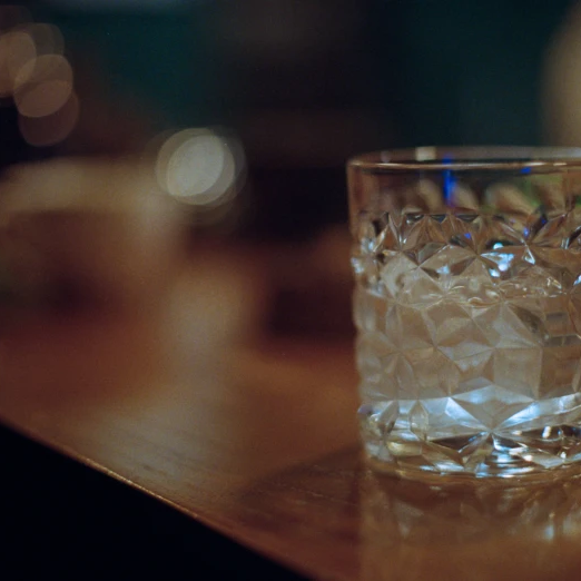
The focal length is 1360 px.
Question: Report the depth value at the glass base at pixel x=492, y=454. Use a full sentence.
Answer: Along the camera's viewing axis, the glass base at pixel x=492, y=454 is 403 mm out.

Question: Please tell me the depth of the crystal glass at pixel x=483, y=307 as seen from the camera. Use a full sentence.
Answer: The crystal glass at pixel x=483, y=307 is at a depth of 405 mm.

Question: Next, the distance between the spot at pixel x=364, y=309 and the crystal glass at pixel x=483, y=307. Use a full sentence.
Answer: In the real scene, the spot at pixel x=364, y=309 and the crystal glass at pixel x=483, y=307 are separated by 43 mm, point to point.

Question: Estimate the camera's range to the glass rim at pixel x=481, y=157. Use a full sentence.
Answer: From where the picture was taken, the glass rim at pixel x=481, y=157 is about 446 mm away.

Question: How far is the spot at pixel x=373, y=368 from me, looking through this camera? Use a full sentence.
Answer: The spot at pixel x=373, y=368 has a depth from the camera of 425 mm.

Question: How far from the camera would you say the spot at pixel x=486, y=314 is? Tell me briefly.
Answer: The depth of the spot at pixel x=486, y=314 is 404 mm.

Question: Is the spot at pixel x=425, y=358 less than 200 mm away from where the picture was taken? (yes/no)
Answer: no

